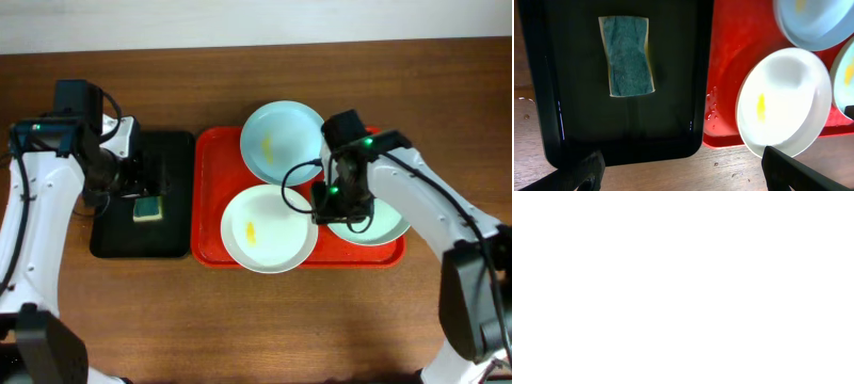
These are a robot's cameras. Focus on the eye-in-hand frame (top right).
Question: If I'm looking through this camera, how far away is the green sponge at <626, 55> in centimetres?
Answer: 20.0

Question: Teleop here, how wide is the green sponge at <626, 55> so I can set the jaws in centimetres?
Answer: 4.7

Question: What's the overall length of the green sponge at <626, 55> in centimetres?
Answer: 9.2

